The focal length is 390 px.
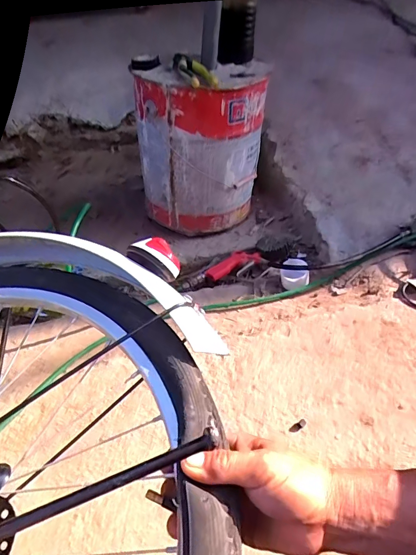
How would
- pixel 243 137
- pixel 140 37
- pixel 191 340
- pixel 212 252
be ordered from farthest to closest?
pixel 140 37 > pixel 212 252 > pixel 243 137 > pixel 191 340

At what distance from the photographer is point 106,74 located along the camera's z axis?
1.196 metres

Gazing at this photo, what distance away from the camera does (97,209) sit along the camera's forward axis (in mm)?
1030

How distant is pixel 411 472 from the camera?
12.06 inches

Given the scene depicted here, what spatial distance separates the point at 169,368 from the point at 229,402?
1.036ft

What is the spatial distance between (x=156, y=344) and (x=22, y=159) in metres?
1.068

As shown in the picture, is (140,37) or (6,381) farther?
(140,37)

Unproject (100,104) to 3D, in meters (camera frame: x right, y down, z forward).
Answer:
(-0.333, -0.536, 1.212)

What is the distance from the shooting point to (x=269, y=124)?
104.6 centimetres

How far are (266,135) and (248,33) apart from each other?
270 mm

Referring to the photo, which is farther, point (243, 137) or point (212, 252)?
point (212, 252)

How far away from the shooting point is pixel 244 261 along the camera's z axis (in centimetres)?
85.4

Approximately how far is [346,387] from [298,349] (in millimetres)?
101

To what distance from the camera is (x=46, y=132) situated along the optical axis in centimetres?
115.2

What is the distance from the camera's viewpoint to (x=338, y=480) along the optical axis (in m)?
0.301

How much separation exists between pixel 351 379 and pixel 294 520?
0.402 metres

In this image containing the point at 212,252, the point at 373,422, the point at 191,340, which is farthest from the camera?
the point at 212,252

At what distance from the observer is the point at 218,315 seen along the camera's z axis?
77.7 centimetres

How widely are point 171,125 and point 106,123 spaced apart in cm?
52.3

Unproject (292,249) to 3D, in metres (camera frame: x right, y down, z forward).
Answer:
(0.193, -0.064, 0.897)

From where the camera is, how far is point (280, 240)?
0.843 meters

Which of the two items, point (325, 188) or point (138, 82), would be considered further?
point (325, 188)

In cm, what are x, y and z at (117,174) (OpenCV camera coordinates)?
(-27.2, -31.1, 118.2)
